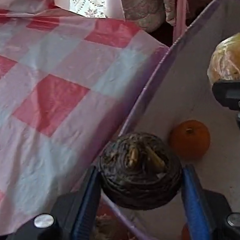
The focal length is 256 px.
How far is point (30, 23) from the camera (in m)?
0.313
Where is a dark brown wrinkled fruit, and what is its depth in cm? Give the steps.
Position in the image: (141, 174)
Edges: (101, 171), (182, 171)
Size in the image = 182 - 101 = 81 px
Actual size ~ 3.7 cm
Distance from the camera = focal length * actual size / size in the image = 256 * 3.7 / 81 = 11.7 cm
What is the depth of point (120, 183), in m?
0.107
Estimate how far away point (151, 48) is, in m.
0.241
